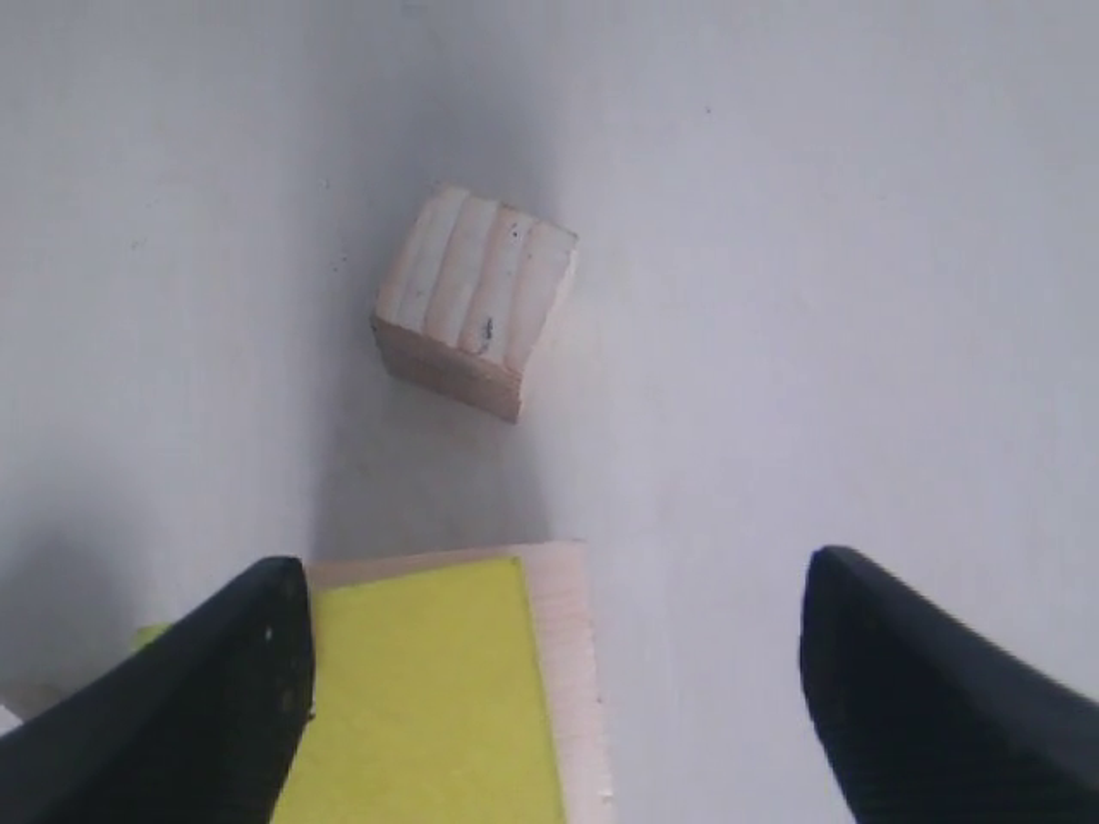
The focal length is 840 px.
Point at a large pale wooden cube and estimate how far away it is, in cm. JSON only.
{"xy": [478, 282], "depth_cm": 25.5}
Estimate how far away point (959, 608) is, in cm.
27.6
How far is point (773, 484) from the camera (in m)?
0.287
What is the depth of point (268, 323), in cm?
30.1
